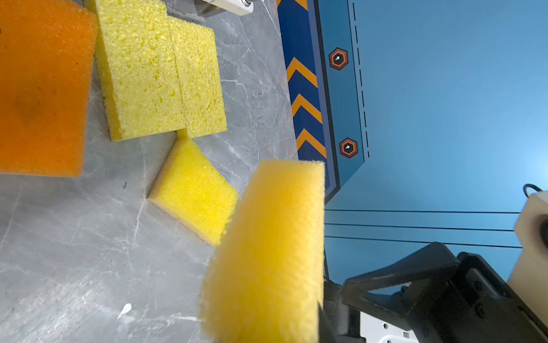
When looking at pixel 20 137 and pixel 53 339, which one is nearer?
pixel 20 137

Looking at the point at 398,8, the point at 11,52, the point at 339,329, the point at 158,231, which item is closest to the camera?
the point at 11,52

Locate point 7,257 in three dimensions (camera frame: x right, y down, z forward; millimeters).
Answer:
(-165, 49, 177)

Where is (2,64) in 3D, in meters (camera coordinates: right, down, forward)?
(-0.155, -0.057, 0.153)

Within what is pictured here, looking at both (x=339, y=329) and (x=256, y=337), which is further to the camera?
(x=339, y=329)

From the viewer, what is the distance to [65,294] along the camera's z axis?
0.678ft

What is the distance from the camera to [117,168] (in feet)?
0.794

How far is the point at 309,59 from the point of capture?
64.1cm

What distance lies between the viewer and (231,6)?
299 millimetres

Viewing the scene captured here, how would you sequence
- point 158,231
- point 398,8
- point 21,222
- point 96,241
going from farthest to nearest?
point 398,8, point 158,231, point 96,241, point 21,222

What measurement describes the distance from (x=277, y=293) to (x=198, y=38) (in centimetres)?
31.3

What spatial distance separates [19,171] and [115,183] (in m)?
0.077

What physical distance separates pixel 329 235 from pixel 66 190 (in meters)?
0.651

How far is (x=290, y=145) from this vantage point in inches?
24.10

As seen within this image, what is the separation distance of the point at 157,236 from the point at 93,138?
10.7 centimetres

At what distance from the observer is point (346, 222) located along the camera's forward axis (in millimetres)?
732

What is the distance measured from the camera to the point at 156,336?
0.280m

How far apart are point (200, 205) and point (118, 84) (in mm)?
141

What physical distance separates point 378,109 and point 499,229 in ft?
1.128

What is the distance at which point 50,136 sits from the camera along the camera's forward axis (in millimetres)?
177

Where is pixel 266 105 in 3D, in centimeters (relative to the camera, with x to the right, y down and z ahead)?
(-1.5, -11.6, 50.5)

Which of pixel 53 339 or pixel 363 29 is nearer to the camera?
pixel 53 339

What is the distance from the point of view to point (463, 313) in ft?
0.612
